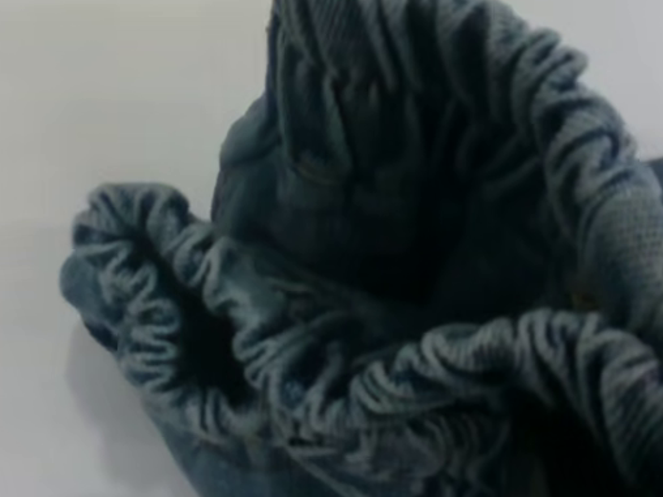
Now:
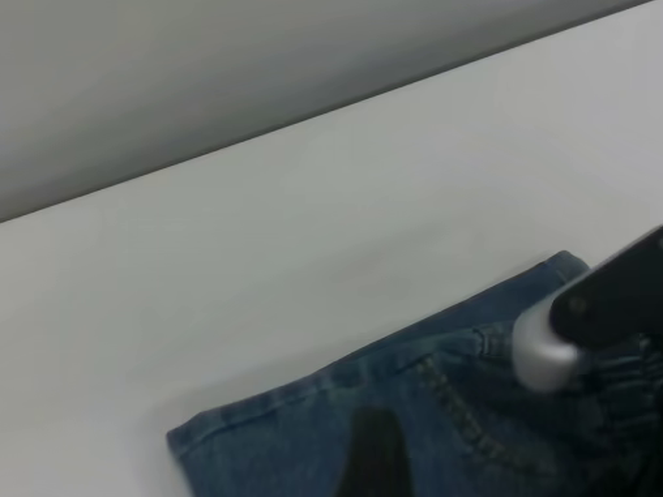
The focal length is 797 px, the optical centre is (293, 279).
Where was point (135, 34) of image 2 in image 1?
out of view
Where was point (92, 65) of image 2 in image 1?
out of view
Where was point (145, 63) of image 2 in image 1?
out of view
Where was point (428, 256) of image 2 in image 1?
out of view
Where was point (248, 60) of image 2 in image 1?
out of view
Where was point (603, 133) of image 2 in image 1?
out of view
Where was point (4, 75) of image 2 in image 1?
out of view
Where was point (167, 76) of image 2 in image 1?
out of view
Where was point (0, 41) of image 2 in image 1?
out of view
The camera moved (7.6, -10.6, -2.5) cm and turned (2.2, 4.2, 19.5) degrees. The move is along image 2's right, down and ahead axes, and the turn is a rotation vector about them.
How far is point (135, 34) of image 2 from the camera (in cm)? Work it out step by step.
Same point in image 1: out of view, so can't triangulate
Estimated depth ≈ 45.3 cm
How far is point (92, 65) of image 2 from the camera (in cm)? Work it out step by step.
Same point in image 1: out of view, so can't triangulate
Estimated depth ≈ 45.8 cm
